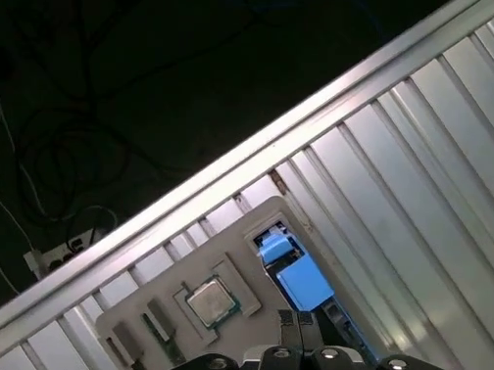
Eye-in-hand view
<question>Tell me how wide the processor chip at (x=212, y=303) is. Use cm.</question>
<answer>3.5 centimetres.</answer>
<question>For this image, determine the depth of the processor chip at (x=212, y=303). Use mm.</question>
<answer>340 millimetres.</answer>
